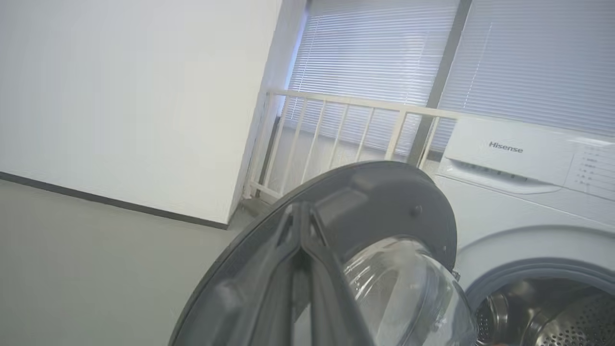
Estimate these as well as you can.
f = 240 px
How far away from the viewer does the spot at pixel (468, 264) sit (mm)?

Around 447 millimeters.

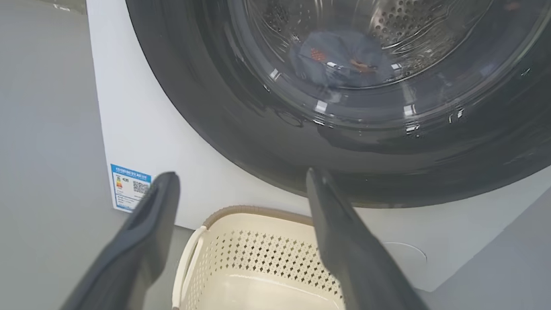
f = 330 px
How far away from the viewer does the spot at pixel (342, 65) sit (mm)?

Around 404 millimeters.

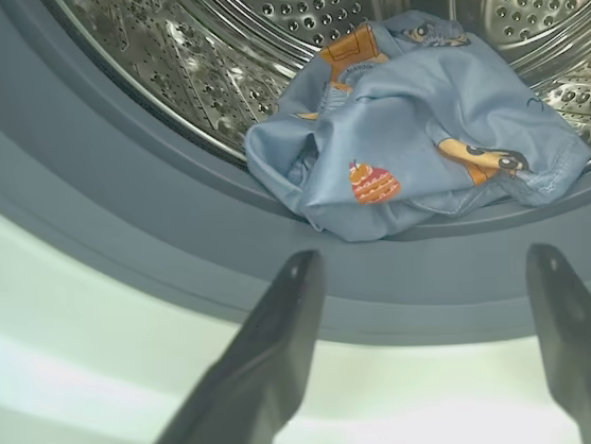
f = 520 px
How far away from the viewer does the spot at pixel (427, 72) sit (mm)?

Around 220 millimeters.

